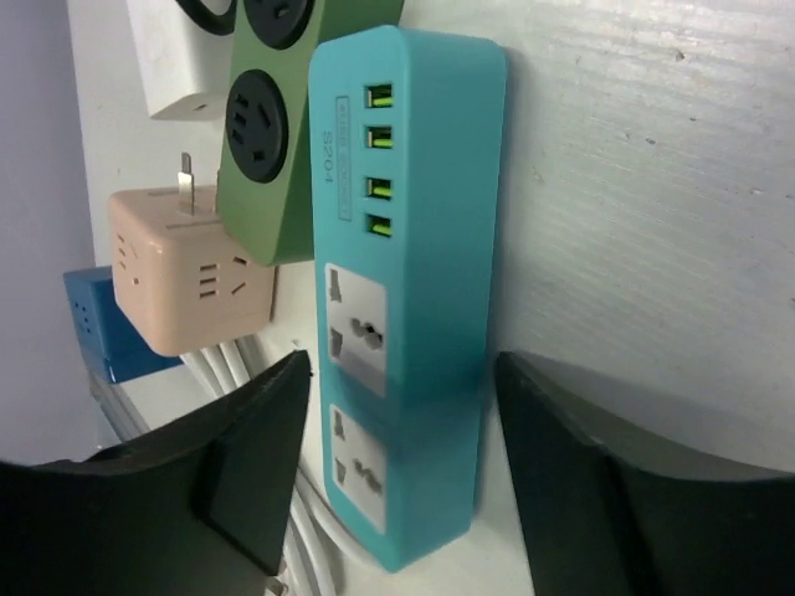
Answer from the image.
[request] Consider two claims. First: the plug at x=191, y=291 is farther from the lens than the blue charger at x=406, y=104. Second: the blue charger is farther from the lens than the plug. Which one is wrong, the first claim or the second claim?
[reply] the second claim
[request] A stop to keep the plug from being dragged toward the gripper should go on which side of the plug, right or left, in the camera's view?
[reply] right
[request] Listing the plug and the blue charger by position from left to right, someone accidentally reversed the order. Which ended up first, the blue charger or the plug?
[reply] the blue charger
